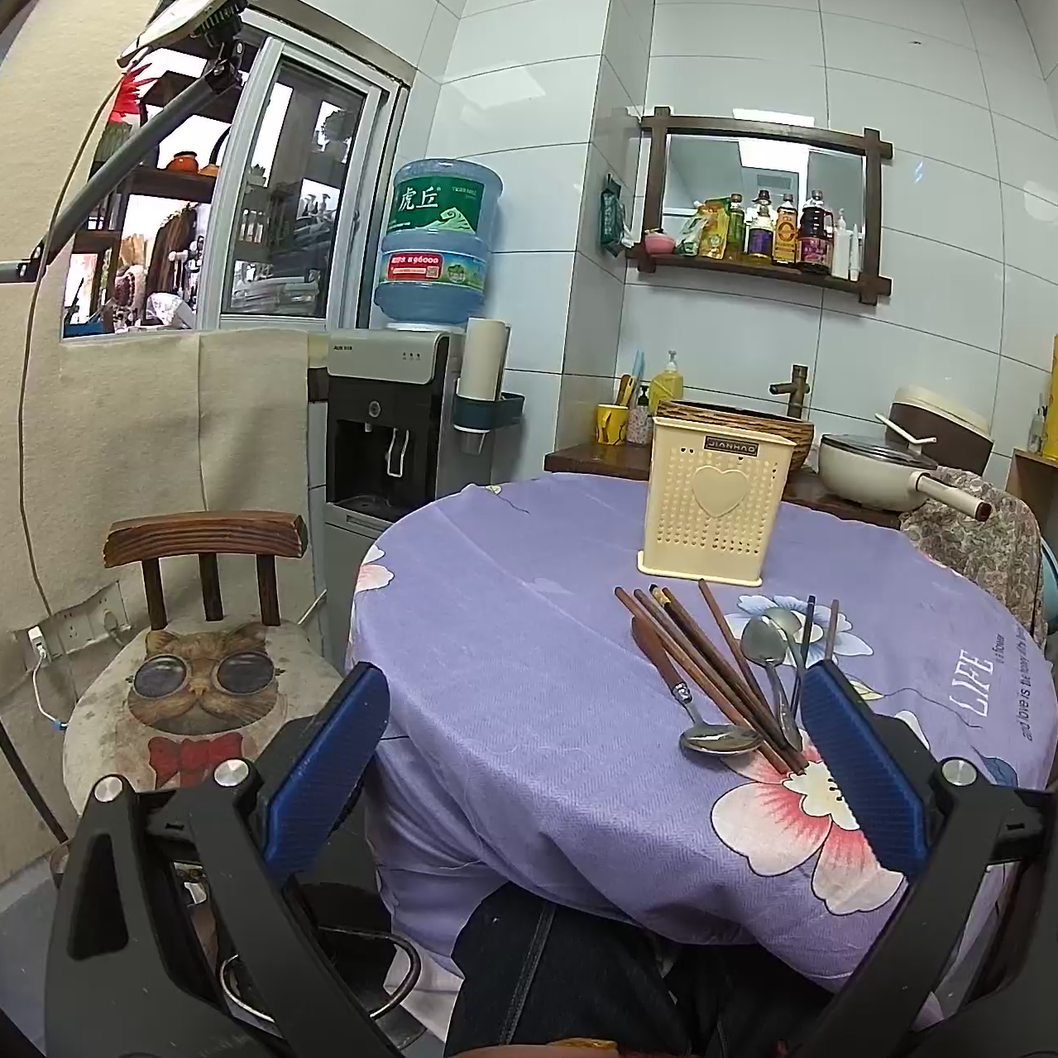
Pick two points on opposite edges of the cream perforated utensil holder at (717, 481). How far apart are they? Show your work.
Physical size ≈ 13.1 cm
Opposite edges: (648, 494), (775, 511)
Size in the image = √((775 − 648)² + (511 − 494)²) = 128 px
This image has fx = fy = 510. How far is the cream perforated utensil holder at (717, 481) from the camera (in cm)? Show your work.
Depth = focal length × physical size / size in the image = 510 × 13.1 / 128 = 52.2 cm
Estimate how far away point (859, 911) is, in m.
0.171
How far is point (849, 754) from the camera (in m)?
0.084
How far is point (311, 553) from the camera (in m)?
1.126
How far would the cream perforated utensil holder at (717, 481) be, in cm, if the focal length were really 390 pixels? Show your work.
Depth = focal length × physical size / size in the image = 390 × 13.1 / 128 = 39.9 cm
